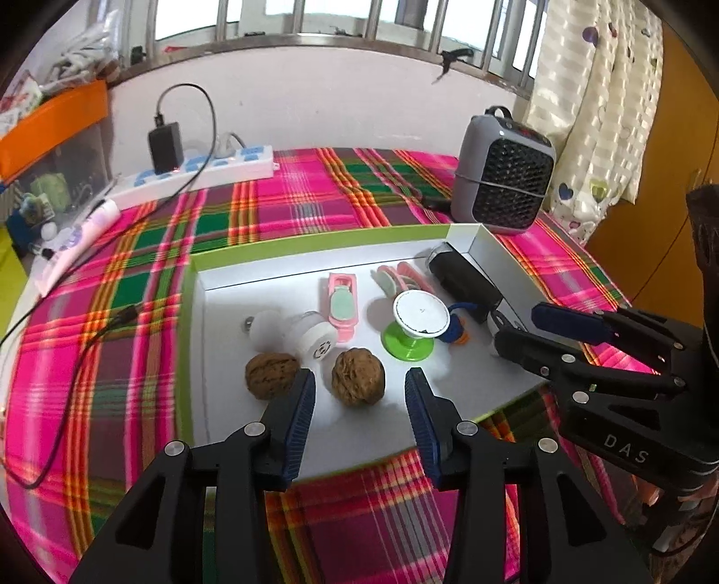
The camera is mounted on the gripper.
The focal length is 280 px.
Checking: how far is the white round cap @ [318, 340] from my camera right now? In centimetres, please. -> 14.1 centimetres.
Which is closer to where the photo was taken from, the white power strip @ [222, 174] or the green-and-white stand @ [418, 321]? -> The green-and-white stand.
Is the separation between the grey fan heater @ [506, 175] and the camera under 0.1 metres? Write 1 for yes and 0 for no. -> 0
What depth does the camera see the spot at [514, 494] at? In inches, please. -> 4.5 inches.
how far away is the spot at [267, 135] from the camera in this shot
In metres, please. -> 0.427 metres.
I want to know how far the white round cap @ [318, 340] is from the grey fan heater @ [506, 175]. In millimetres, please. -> 239 millimetres.
